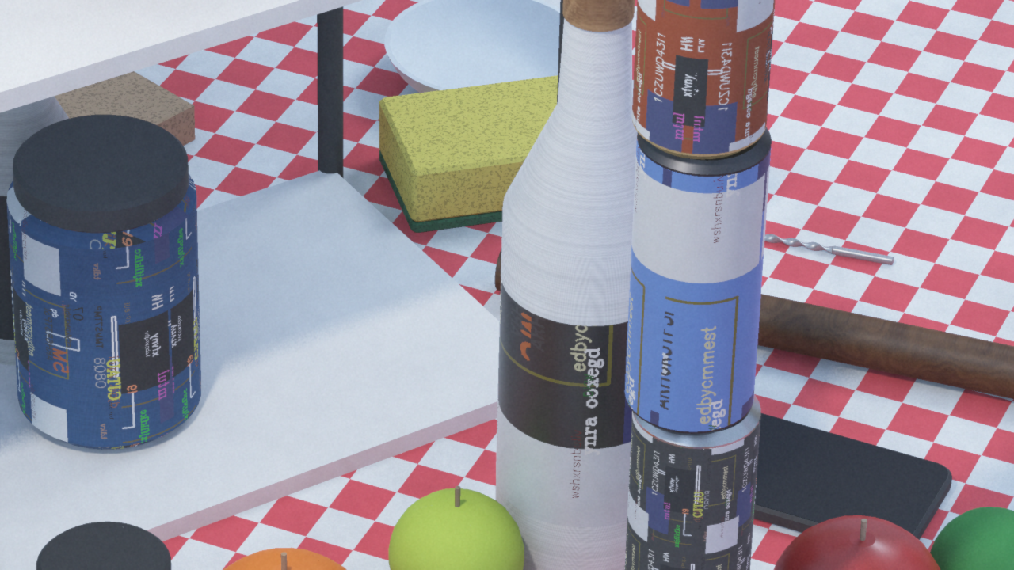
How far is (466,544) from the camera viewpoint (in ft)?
6.022

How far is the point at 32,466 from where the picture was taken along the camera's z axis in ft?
6.365

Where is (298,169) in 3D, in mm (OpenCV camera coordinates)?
(-108, -60, 2168)

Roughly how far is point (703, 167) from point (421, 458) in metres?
0.380

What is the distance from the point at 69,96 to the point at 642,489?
56.0cm

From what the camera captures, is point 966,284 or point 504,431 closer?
point 504,431

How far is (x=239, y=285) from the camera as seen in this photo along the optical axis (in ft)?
6.771

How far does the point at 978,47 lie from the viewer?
7.483 ft

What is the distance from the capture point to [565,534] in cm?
186.6

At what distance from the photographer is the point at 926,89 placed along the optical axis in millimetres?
2245

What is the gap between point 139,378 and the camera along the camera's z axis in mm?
1926

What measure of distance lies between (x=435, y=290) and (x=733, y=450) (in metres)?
0.380

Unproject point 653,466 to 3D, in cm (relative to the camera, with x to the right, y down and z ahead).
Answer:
(6.0, 7.5, 172.1)

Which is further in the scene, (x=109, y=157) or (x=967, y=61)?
(x=967, y=61)

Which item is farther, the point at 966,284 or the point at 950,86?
the point at 950,86

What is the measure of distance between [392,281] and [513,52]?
232 millimetres

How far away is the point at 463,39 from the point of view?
7.418ft
